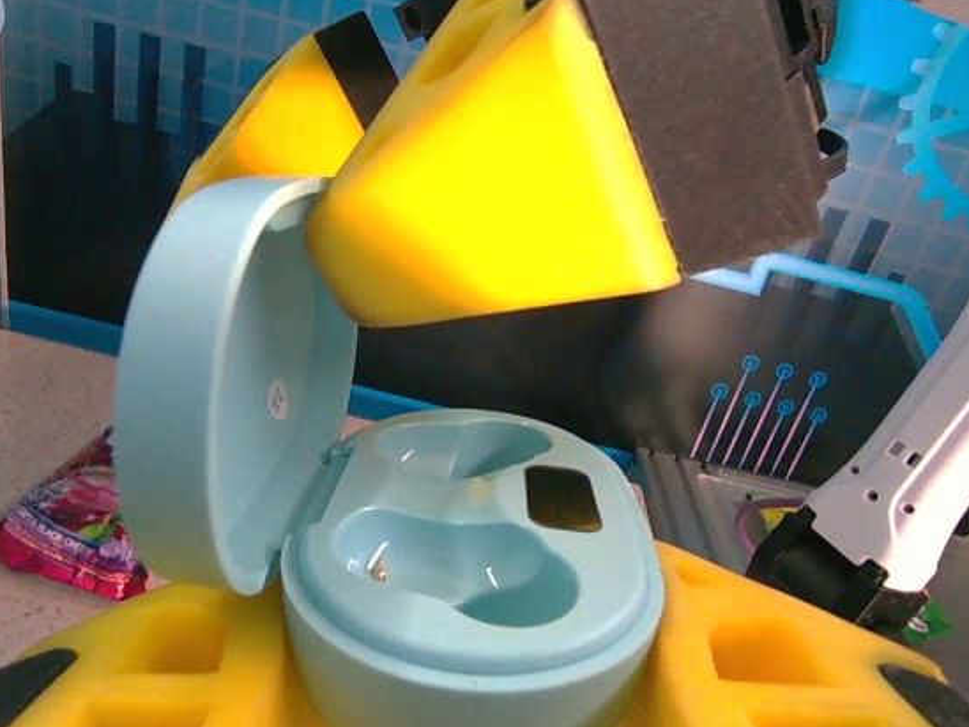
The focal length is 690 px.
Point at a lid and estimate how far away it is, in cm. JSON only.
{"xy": [216, 388], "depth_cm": 5.1}
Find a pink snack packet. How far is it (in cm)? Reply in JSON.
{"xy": [66, 520], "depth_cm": 42.9}
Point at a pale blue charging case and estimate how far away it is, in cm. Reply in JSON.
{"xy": [473, 591], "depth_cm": 6.9}
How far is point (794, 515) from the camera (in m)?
0.415
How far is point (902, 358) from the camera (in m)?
0.688
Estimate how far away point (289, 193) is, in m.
0.066
